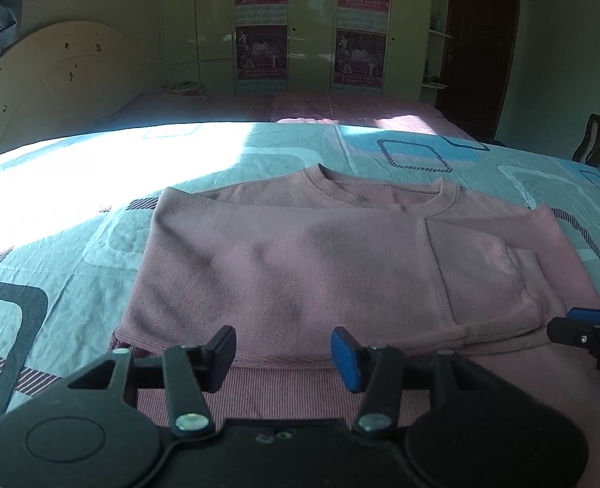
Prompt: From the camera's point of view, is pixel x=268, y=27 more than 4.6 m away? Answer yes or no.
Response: no

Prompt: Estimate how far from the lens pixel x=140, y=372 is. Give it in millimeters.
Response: approximately 86 mm

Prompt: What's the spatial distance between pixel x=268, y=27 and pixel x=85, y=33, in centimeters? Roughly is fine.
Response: approximately 138 cm

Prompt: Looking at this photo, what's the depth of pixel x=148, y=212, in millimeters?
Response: approximately 317 mm

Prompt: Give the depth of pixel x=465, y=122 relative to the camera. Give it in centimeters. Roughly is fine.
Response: approximately 283 cm

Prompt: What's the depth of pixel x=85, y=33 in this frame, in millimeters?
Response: approximately 1004 mm

